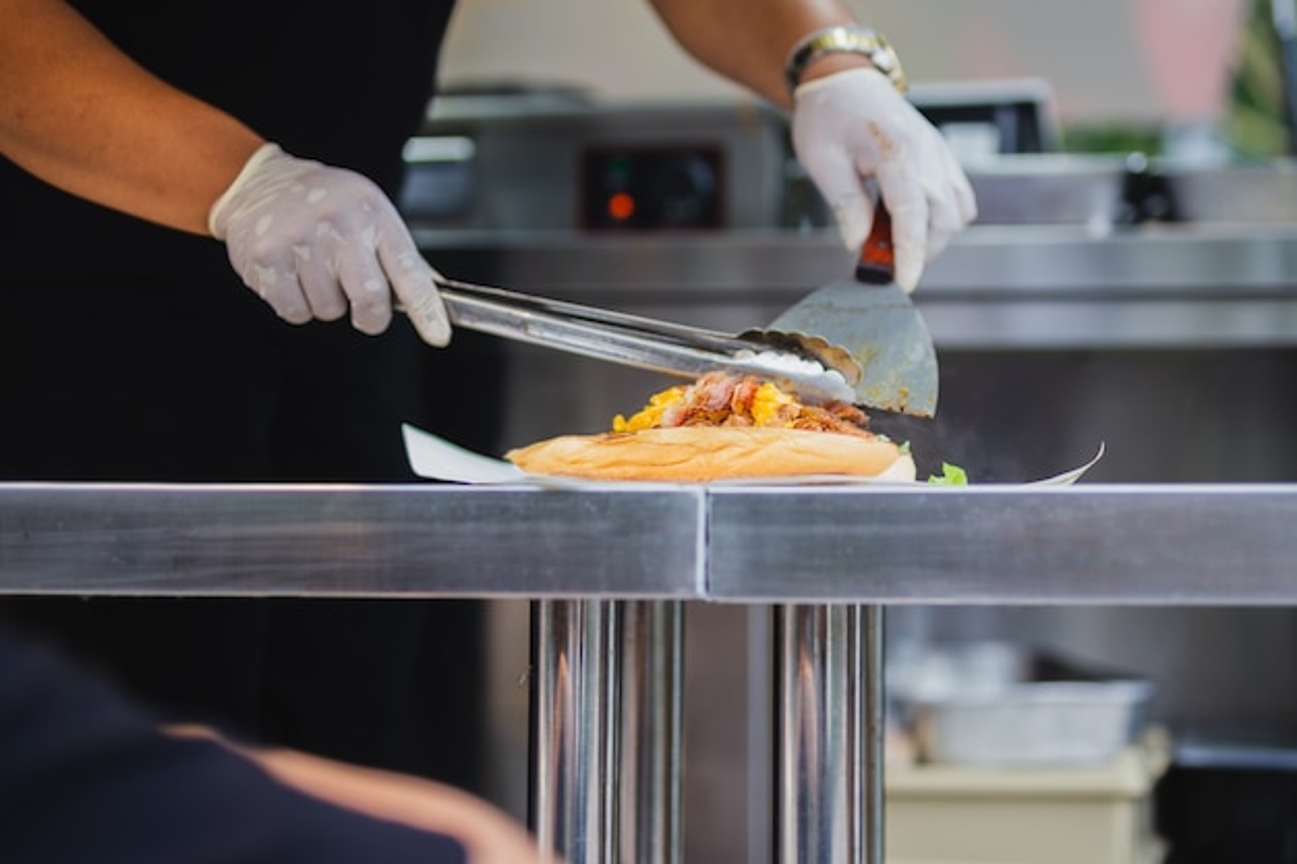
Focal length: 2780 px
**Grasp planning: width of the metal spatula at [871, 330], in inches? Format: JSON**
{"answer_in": 3.5}

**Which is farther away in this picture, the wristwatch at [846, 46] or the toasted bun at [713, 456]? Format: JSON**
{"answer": "wristwatch"}

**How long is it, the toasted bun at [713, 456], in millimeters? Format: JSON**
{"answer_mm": 191}

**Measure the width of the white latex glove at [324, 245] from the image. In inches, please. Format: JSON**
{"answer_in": 3.4}

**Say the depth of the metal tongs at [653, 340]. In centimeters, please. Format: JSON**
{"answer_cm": 139.1}

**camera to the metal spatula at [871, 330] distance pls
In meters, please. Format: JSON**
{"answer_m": 1.565}

